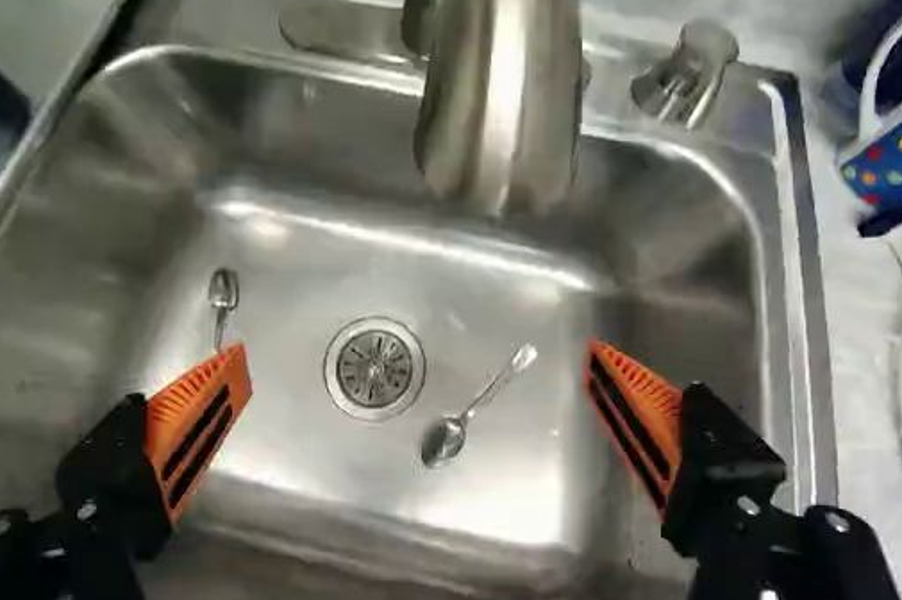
Input: Imagine walking toward the camera from a point far beyond both objects along its line of sight. Which would you reach second, the drain or the faucet?
(A) the drain
(B) the faucet
Output: (B) the faucet
Input: If the image is read out row by row starting from the top, is the drain reached after the faucet?
(A) no
(B) yes
Output: (B) yes
Input: After flipping this image so left swaps with right, is the tray at (81, 31) on the right or left?
(A) left
(B) right
Output: (B) right
Input: If the image is covered over from the bottom upward, is the drain hidden before the faucet?
(A) yes
(B) no
Output: (A) yes
Input: If I add a logo on one half, which half makes it overlap the tray at (81, 31), left or right?
(A) right
(B) left
Output: (B) left
